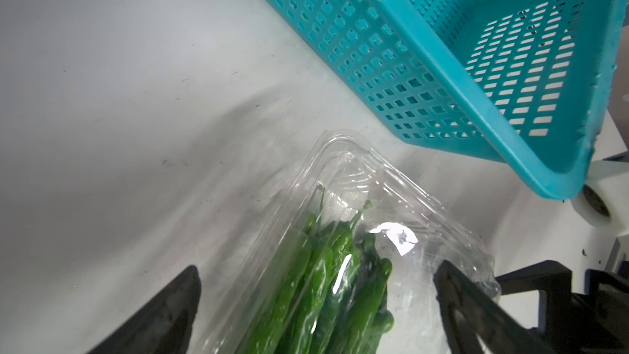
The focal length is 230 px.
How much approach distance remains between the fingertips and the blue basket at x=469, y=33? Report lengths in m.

0.22 m

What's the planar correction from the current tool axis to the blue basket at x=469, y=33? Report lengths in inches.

Right: 7 in, then up: 3 in

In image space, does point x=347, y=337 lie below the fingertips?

Yes

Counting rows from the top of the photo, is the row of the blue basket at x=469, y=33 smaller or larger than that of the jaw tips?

Smaller

